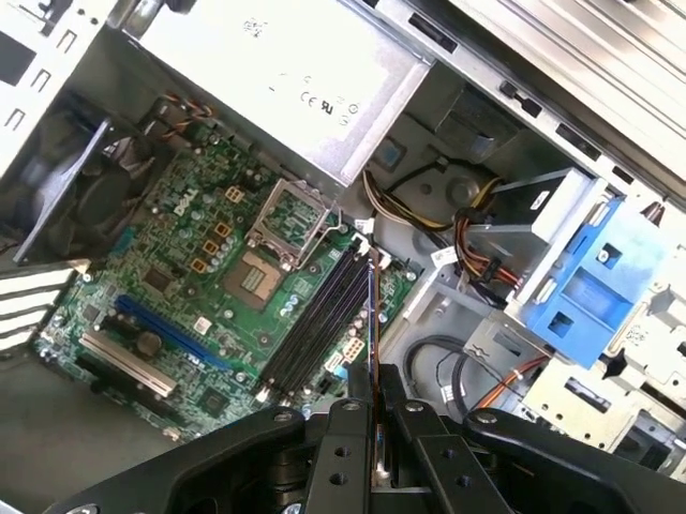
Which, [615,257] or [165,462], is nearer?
[165,462]

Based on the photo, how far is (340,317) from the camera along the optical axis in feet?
1.189

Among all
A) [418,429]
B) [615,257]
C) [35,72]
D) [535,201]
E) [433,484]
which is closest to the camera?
[433,484]

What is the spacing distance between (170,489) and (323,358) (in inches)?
11.55

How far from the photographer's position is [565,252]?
22.5cm

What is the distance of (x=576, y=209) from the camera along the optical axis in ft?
0.724

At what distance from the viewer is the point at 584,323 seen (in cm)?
21.8

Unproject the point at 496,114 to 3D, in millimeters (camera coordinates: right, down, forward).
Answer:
(80, -77, 220)

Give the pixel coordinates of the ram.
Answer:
[372,327]

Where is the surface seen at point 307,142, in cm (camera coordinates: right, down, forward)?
(-1.9, -6.1, 21.7)

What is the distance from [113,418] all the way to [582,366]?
1.166 feet

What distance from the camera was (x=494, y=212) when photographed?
0.980 feet

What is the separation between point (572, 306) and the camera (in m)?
0.217

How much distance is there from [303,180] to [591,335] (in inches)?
8.70

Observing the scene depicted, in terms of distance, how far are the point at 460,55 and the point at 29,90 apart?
8.14 inches

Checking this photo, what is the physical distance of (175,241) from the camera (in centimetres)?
35.9

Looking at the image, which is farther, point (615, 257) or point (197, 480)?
point (615, 257)

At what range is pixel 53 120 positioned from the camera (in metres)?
0.213
